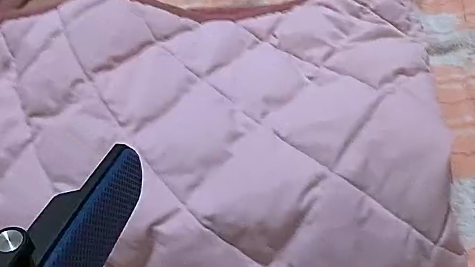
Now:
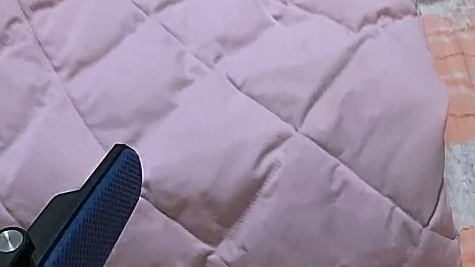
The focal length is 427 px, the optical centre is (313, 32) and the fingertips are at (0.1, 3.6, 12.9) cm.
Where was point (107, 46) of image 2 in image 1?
[167, 104]
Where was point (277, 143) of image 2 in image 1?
[316, 182]
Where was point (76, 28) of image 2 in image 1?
[137, 88]
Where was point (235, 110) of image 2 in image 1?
[281, 157]
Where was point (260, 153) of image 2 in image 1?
[303, 190]
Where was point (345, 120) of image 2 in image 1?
[370, 163]
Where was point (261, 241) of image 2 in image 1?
[305, 259]
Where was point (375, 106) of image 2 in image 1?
[394, 150]
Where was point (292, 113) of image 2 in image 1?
[328, 158]
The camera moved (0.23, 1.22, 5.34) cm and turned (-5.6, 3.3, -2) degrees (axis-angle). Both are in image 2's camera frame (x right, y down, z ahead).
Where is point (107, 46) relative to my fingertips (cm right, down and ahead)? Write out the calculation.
Same point in image 1: (167, 104)
Lens distortion: too large to triangulate
Depth ≈ 25.2 cm
Right of the camera ≈ -13.2 cm
Down from the camera ≈ 0.9 cm
From the fingertips = (right, down, depth) − fingertips = (-13.2, 0.9, 25.2) − (0.1, 3.6, 12.9) = (-13.3, -2.7, 12.3) cm
Between the fingers? no
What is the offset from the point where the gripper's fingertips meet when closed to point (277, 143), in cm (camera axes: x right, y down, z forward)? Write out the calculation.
Same point in image 1: (316, 182)
Lens distortion: too large to triangulate
Depth ≈ 18.7 cm
Right of the camera = (x − centre x) × depth ÷ focal length = (277 − 313) × 18.7 ÷ 427 = -1.6 cm
Down from the camera = (y − centre y) × depth ÷ focal length = (143 − 32) × 18.7 ÷ 427 = 4.9 cm
From the fingertips = (right, down, depth) − fingertips = (-1.6, 4.9, 18.7) − (0.1, 3.6, 12.9) = (-1.7, 1.3, 5.8) cm
Between the fingers? no
